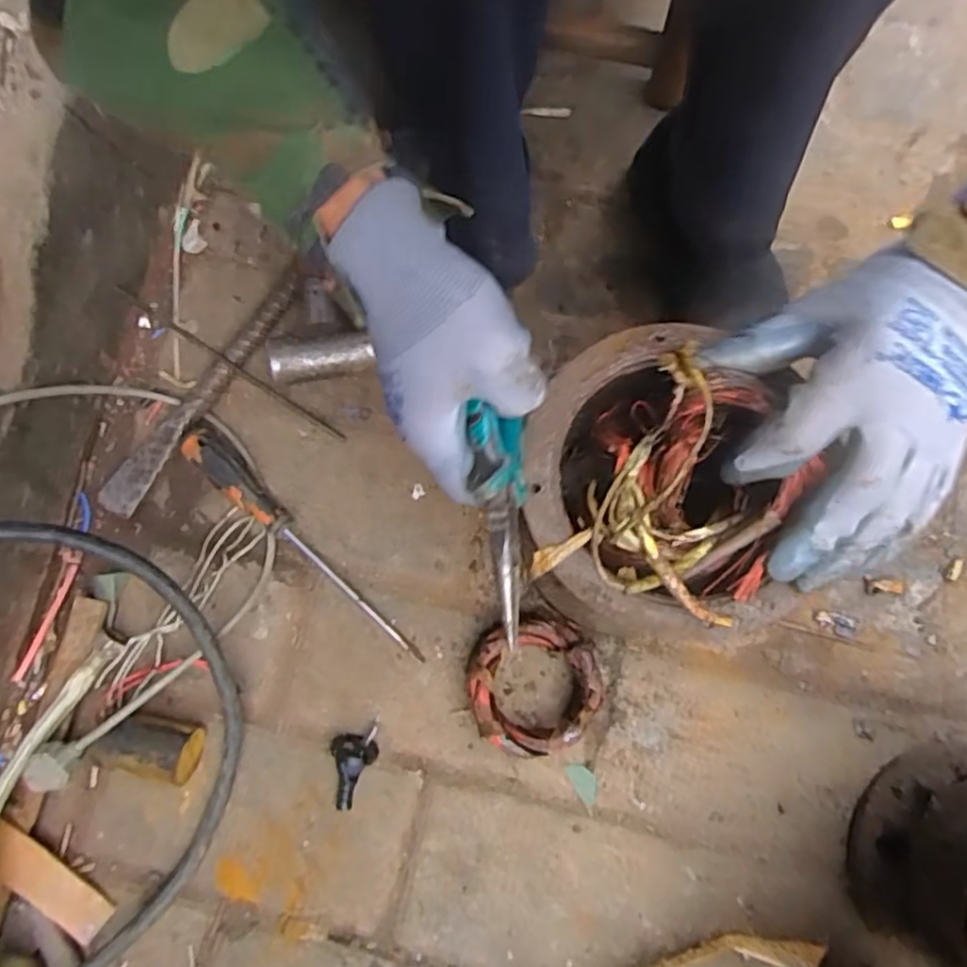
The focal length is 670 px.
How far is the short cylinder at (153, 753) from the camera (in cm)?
48.9
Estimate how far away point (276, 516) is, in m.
0.511
